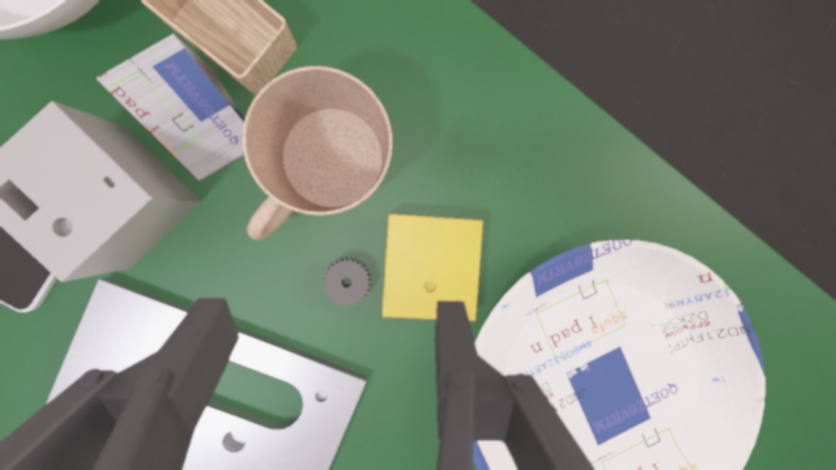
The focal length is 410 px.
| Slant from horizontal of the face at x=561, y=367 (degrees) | 0° |
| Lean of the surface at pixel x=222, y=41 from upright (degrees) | 90° |
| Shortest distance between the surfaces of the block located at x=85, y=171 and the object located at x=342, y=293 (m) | 0.11 metres |
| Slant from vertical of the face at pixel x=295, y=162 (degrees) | 90° |
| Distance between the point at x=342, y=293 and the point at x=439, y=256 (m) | 0.08 metres |
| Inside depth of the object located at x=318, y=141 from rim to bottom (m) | 0.07 metres |
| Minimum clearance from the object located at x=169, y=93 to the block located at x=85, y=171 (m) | 0.01 metres |
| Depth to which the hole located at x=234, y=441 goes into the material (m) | 0.01 metres |
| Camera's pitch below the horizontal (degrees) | 84° |
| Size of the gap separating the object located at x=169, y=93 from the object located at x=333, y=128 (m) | 0.02 metres |
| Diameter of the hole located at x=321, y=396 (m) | 0.01 metres |
